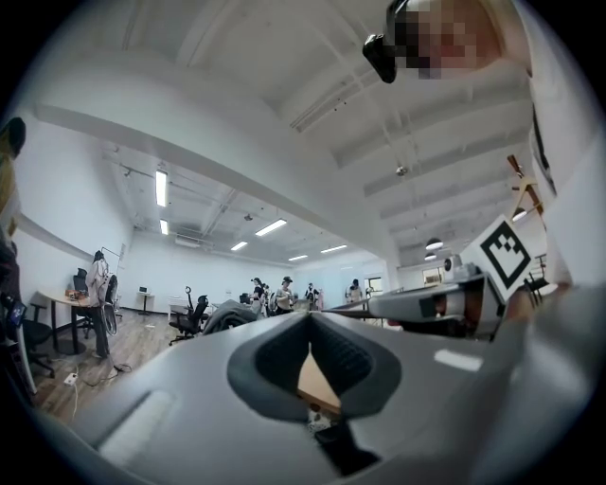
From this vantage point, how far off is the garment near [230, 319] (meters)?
0.452 meters
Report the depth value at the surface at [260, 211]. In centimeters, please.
469.4 centimeters
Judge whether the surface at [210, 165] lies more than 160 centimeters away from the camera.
Nope
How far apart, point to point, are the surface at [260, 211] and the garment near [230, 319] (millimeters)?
4640 millimeters
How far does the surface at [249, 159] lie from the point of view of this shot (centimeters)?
129.9 centimeters
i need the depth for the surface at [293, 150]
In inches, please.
73.8 inches
